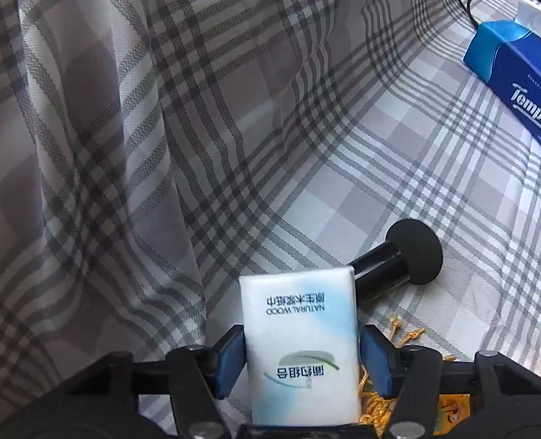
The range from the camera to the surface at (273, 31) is 161mm.
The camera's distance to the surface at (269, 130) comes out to 193mm.
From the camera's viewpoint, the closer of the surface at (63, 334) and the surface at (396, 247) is the surface at (63, 334).
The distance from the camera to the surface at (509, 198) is 210mm.
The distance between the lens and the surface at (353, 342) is 124mm.
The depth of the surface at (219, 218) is 189mm.
